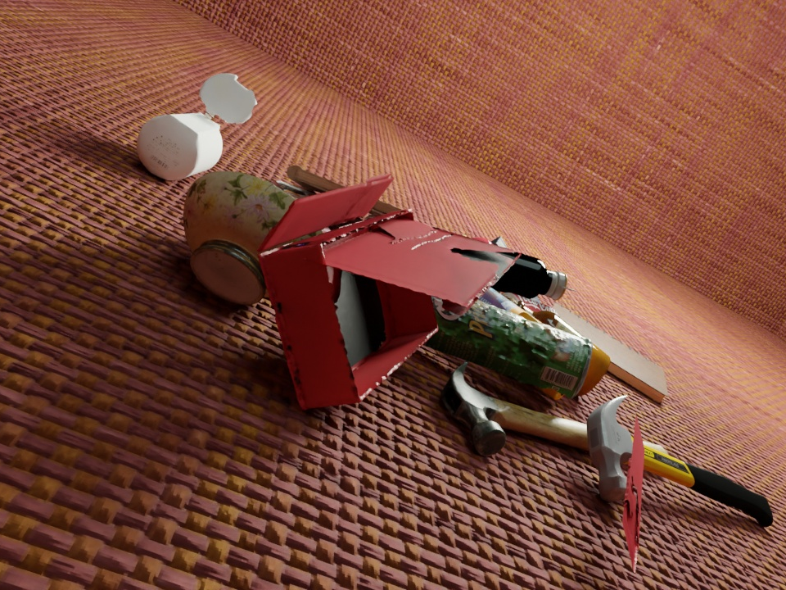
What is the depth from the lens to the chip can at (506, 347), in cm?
83.3
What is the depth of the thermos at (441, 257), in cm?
110.1
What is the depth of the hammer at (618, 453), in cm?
85.0
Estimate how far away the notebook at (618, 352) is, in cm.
127.4
